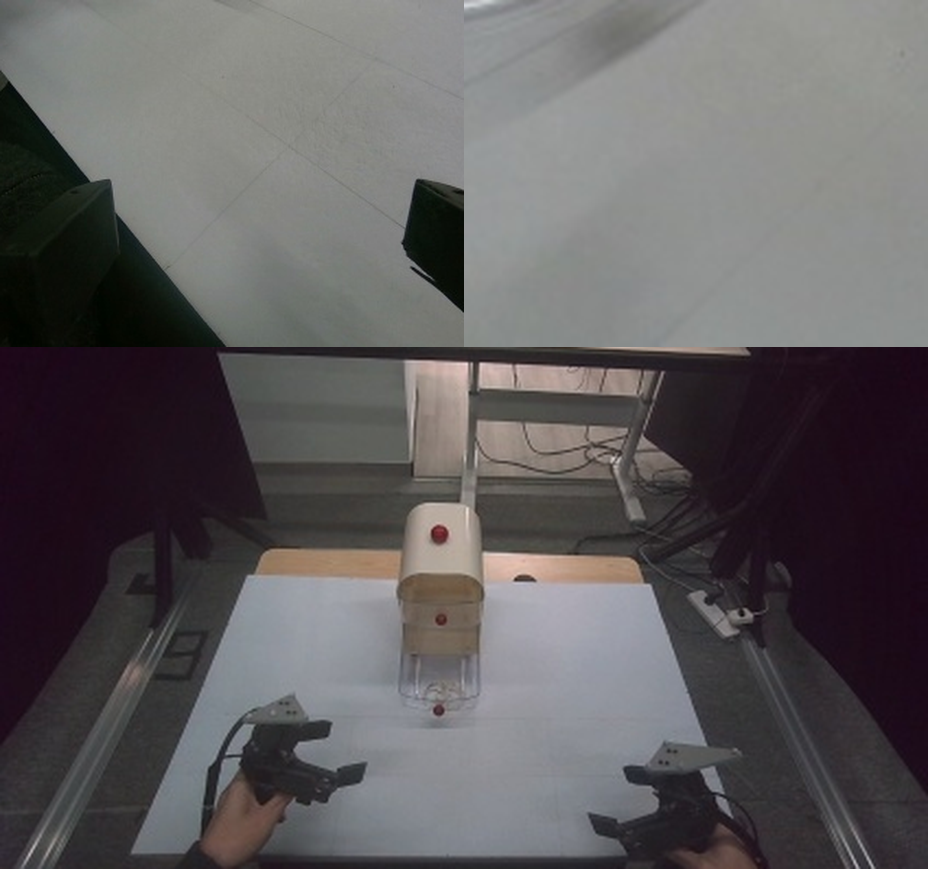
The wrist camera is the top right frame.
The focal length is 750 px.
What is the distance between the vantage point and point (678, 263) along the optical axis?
20.8cm

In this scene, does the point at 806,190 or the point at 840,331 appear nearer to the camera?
the point at 840,331

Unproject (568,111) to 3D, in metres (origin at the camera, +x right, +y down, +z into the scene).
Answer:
(-0.038, -0.018, 0.226)

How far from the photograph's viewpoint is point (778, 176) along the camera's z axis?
240mm

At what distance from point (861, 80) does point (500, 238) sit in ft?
0.497

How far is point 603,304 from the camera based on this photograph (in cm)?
19.3

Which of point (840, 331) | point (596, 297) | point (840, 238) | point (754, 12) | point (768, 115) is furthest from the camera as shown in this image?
point (754, 12)

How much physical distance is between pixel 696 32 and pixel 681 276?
9.7cm

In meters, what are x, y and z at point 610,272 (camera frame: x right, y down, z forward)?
(-0.023, 0.027, 0.199)

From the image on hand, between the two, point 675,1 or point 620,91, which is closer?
point 620,91

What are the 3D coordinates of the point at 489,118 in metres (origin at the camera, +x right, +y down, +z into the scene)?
(-0.059, -0.015, 0.215)

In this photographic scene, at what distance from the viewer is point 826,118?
0.264 m

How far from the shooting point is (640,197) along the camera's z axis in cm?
21.7

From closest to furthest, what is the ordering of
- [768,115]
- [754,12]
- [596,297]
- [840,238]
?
[596,297]
[840,238]
[768,115]
[754,12]

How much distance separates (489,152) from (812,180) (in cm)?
10.2

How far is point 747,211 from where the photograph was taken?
228 mm

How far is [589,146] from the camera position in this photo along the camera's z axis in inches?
8.72

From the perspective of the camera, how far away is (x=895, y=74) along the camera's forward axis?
29.3 cm

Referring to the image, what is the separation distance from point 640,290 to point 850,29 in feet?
0.495

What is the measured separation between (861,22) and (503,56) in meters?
0.145

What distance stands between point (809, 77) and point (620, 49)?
0.070 m

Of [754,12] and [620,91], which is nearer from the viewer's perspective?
[620,91]

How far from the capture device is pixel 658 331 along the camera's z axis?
0.194 m
